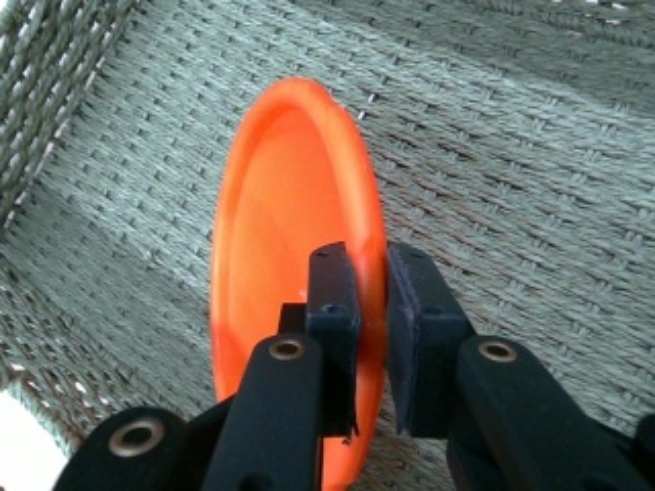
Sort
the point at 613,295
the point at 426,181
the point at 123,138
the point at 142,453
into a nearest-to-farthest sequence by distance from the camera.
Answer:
the point at 142,453 → the point at 613,295 → the point at 426,181 → the point at 123,138

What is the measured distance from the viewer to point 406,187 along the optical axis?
20.8 centimetres

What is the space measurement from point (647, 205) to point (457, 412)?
152 mm

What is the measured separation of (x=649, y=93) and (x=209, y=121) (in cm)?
21.1

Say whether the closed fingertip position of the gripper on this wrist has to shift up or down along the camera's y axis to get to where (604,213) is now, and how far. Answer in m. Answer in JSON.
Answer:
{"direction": "up", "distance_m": 0.019}

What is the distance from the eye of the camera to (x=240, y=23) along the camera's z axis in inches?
10.22

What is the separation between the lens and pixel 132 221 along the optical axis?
0.853 ft

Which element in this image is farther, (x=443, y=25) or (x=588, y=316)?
(x=443, y=25)

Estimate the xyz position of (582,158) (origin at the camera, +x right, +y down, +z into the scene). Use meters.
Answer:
(0.105, -0.036, 0.184)

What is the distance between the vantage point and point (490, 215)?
0.632 feet

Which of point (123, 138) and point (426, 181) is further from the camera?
point (123, 138)

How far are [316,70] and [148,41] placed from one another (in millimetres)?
124

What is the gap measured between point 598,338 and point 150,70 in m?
0.280

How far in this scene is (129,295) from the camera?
0.819ft

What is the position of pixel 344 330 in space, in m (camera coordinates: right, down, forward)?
(0.003, 0.014, 0.074)

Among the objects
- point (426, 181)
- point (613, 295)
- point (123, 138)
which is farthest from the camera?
point (123, 138)

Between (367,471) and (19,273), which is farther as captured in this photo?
(19,273)

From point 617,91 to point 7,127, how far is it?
0.318 m

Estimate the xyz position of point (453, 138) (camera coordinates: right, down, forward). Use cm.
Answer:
(5.7, -4.9, 20.4)

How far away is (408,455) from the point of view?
186mm

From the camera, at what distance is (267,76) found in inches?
9.71

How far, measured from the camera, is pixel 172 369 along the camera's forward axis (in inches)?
9.13

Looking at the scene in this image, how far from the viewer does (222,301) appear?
0.733 feet

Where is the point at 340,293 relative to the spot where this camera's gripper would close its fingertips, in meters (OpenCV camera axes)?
(-0.005, 0.002, -0.032)

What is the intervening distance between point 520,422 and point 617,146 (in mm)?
170

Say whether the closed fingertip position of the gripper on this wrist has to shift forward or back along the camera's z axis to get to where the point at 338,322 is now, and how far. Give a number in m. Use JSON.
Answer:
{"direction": "back", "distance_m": 0.039}

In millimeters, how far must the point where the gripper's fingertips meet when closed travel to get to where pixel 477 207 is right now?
104
